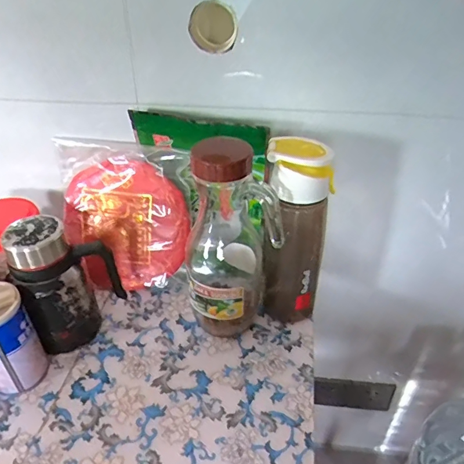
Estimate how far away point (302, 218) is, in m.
0.495
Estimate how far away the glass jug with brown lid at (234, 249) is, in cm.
51.4
